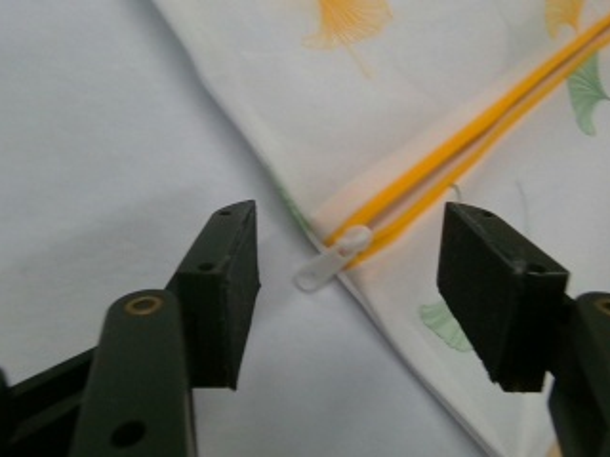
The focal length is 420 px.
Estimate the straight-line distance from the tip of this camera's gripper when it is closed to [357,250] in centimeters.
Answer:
2.9

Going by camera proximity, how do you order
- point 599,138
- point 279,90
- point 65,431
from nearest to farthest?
point 65,431 < point 279,90 < point 599,138

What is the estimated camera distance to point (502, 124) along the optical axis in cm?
18.2

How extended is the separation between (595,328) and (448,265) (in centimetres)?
3.7

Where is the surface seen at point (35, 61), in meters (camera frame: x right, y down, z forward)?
(-0.083, -0.052, 0.127)

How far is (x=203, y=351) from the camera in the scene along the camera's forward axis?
7.5cm

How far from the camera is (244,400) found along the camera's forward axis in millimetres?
121

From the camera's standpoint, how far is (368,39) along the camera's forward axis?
0.567ft

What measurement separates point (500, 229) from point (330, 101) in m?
0.091

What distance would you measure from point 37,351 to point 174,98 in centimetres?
8.6

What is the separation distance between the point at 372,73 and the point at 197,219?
0.308 ft

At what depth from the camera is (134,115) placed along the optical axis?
133 millimetres

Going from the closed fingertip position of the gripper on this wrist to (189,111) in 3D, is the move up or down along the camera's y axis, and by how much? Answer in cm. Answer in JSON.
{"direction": "up", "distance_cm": 4.2}

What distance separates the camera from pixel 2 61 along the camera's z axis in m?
0.124

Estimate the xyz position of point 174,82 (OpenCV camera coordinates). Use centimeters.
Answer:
(-4.4, -5.0, 14.1)

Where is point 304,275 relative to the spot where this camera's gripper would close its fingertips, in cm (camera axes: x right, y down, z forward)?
(-1.1, 1.3, 2.4)

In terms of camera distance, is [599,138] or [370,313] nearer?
[370,313]

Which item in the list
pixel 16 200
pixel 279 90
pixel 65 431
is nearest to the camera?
pixel 65 431

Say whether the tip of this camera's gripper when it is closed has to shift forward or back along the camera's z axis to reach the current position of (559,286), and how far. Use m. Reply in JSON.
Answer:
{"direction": "back", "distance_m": 0.041}

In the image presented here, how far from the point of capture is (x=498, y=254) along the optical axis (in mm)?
78

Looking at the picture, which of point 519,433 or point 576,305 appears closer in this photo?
point 576,305

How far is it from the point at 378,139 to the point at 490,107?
0.063 meters

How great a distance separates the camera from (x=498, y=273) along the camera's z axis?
78mm

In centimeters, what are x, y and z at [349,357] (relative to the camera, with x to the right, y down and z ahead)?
(1.5, 4.2, 13.4)

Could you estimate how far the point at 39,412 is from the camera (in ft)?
0.203

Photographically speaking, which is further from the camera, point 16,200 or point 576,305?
point 16,200
